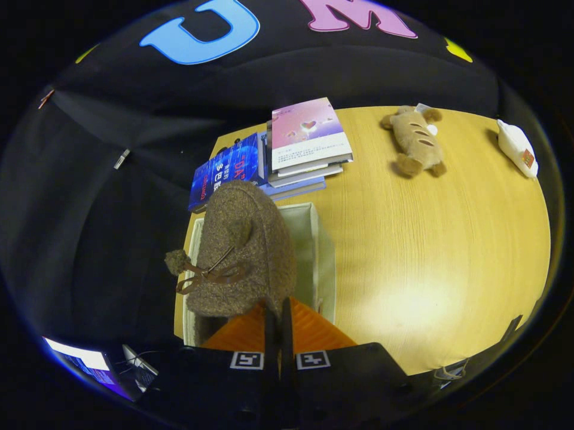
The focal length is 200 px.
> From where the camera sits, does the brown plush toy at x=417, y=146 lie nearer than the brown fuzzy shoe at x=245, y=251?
no
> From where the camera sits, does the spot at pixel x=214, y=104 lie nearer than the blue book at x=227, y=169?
no
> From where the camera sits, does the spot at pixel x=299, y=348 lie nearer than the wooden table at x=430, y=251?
yes
